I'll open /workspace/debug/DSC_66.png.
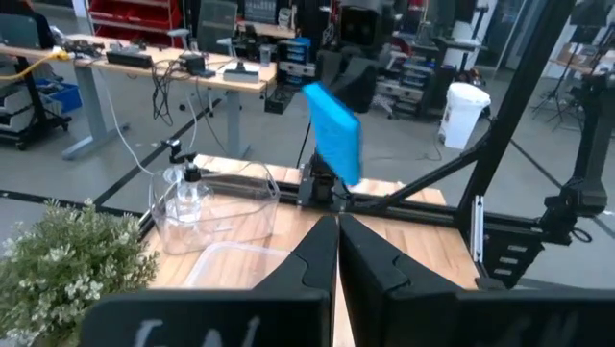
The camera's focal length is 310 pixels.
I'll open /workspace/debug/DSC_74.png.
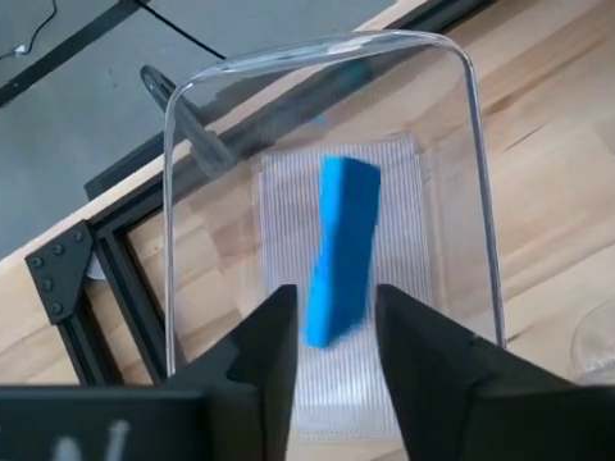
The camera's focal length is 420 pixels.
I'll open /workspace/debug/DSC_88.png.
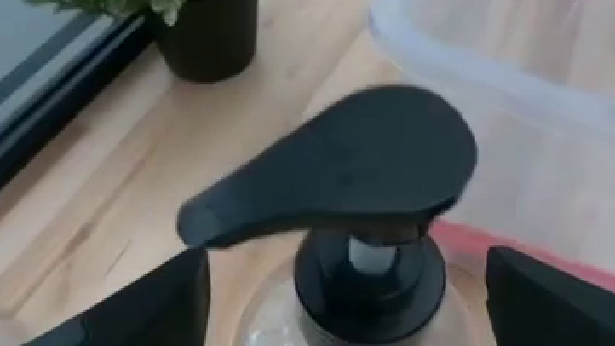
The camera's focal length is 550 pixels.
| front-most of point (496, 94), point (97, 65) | point (496, 94) |
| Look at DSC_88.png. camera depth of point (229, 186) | 0.07 meters |
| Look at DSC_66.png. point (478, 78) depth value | 3.70 meters |
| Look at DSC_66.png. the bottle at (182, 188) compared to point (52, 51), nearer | the bottle at (182, 188) |
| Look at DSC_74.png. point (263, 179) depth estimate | 0.31 meters |
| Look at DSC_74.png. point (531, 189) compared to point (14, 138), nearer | point (531, 189) |
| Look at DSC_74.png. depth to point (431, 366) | 0.07 meters |
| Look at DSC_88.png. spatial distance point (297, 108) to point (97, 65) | 0.14 meters |
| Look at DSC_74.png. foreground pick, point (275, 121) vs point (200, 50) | point (275, 121) |
